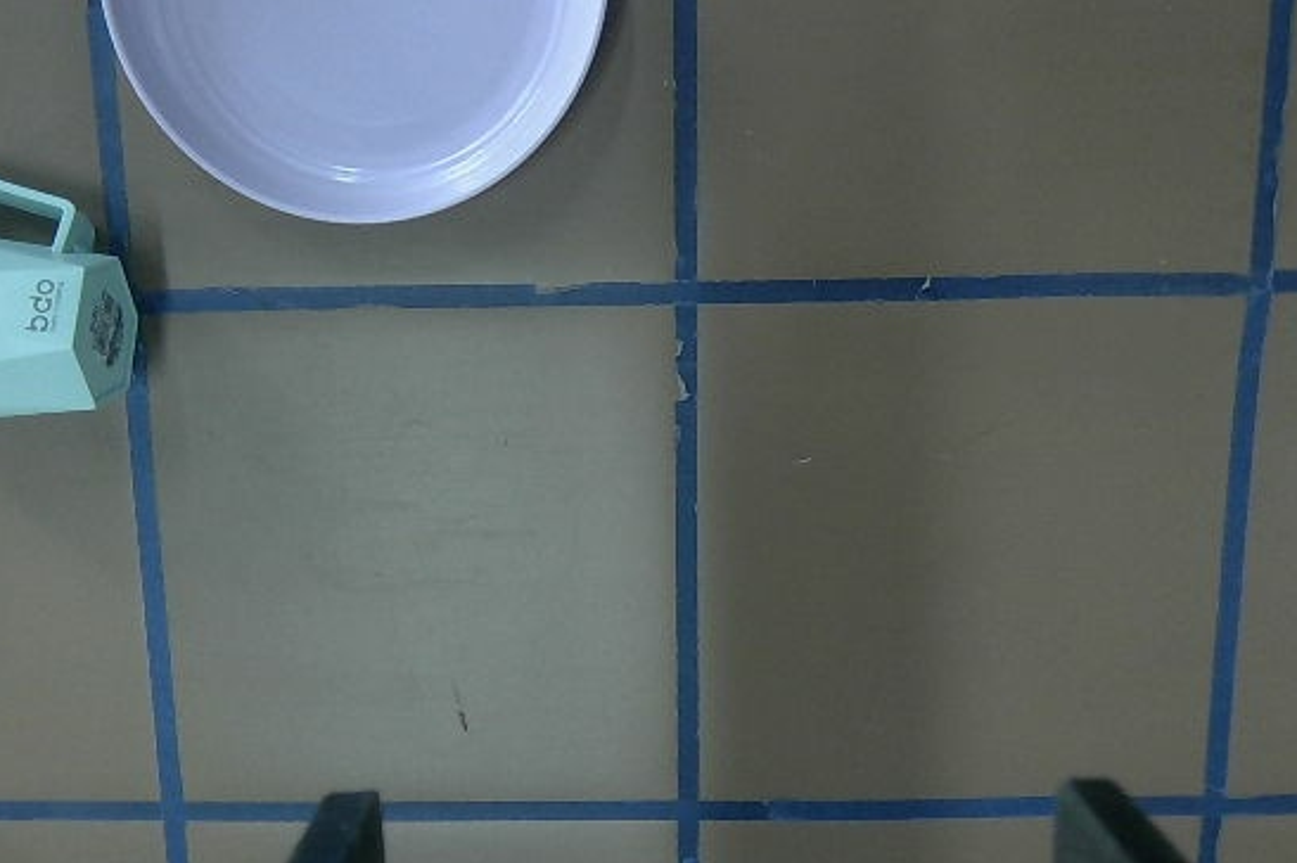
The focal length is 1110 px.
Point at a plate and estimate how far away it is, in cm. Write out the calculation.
Location: (354, 22)
Endpoints: (112, 33), (598, 33)
Size in the image = 598 − 112 = 486 px
Actual size ≈ 19.1 cm
Distance from the camera = focal length × actual size / size in the image = 1110 × 19.1 / 486 = 43.6 cm
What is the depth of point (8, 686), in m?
0.524
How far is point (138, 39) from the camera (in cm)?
43.9
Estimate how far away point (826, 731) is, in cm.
52.0
